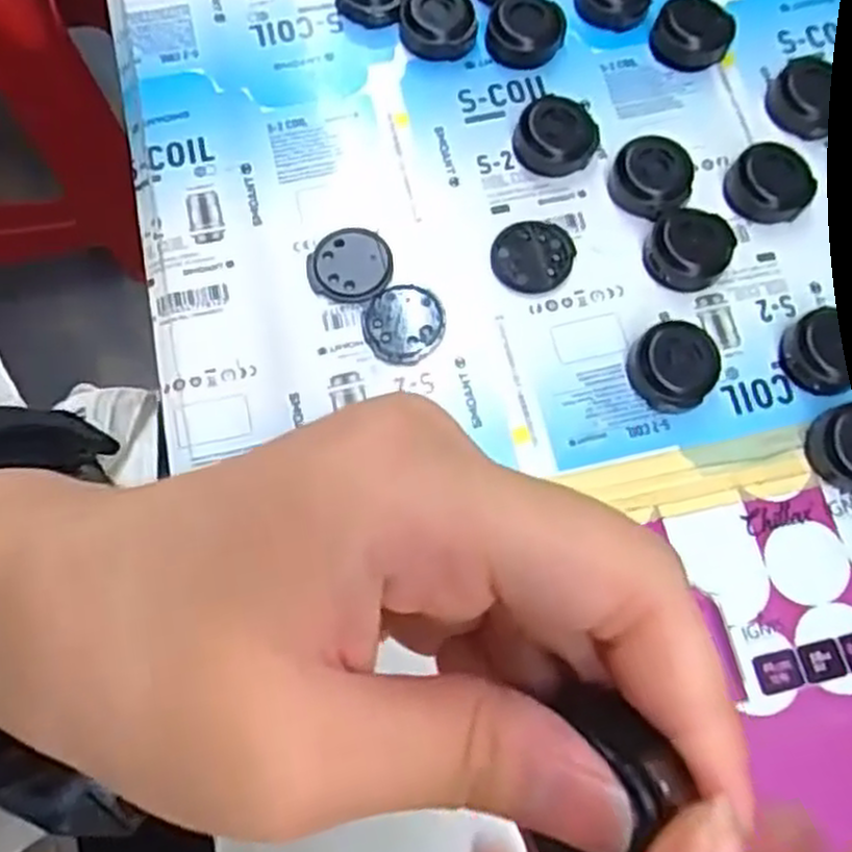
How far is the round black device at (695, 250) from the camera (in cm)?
29.4
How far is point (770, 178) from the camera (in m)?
0.30
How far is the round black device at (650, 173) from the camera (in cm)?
30.2
